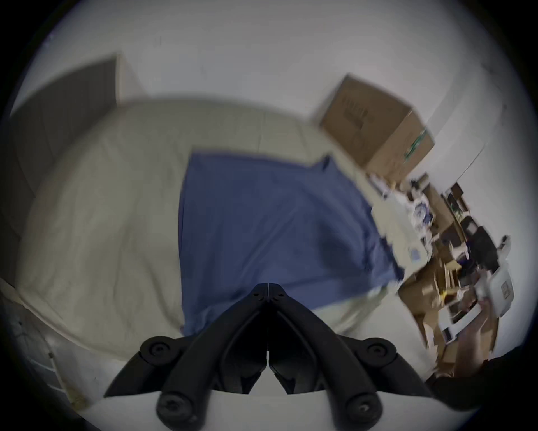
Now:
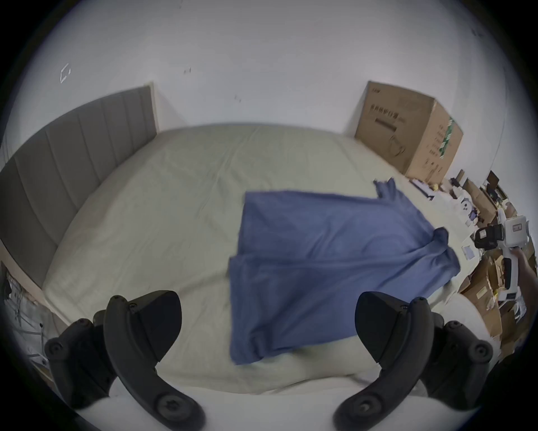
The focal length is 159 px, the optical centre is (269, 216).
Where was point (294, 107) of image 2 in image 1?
[262, 85]
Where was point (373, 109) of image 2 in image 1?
[344, 101]
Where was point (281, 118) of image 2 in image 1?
[246, 95]
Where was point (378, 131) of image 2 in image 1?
[344, 123]
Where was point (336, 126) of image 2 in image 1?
[303, 110]
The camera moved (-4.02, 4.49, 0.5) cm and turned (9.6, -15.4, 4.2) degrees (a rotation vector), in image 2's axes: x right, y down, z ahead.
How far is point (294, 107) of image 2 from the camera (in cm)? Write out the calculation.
In image 1: (262, 85)
Lens distortion: too large to triangulate
Depth by eye ≈ 91.1 cm
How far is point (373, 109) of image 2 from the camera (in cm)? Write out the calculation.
In image 1: (344, 101)
Lens distortion: too large to triangulate
Depth by eye ≈ 79.8 cm
